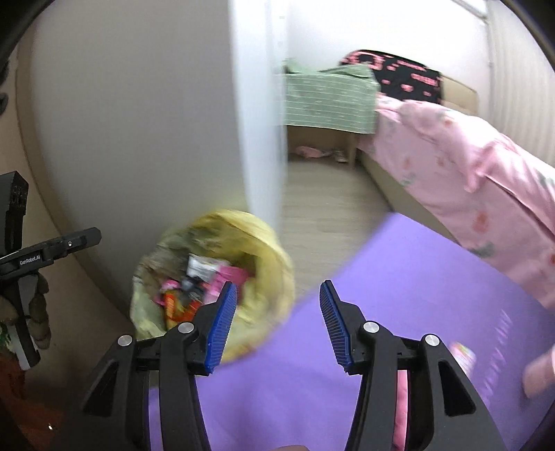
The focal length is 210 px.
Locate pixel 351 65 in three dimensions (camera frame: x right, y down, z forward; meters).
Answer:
(0.624, -1.425, 1.337)

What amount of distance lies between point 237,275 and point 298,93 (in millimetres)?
1538

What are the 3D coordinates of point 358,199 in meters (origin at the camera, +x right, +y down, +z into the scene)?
(0.542, -0.229, 1.372)

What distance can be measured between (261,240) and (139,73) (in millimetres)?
300

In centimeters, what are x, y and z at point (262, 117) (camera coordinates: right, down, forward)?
(-3.4, -24.4, 40.6)

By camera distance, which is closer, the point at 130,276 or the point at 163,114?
the point at 163,114

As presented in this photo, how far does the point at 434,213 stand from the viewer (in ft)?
2.43

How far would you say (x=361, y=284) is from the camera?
0.881 feet

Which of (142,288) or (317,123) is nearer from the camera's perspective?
(142,288)

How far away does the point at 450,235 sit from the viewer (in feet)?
2.06

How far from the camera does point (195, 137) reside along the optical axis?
0.26 m

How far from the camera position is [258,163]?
0.39 metres

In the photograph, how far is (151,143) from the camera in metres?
0.26

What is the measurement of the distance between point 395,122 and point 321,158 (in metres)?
0.98

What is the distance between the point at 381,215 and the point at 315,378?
1.23 m

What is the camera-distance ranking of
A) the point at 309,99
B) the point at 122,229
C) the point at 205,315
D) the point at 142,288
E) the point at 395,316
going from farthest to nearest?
1. the point at 309,99
2. the point at 122,229
3. the point at 142,288
4. the point at 395,316
5. the point at 205,315

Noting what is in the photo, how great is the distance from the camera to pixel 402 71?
1.27m

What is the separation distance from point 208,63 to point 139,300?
33.3 cm

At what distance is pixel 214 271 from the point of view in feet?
1.04

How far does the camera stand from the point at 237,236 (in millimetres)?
304

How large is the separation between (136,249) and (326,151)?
1.90m

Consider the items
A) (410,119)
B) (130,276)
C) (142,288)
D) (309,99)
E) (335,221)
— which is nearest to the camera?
(142,288)
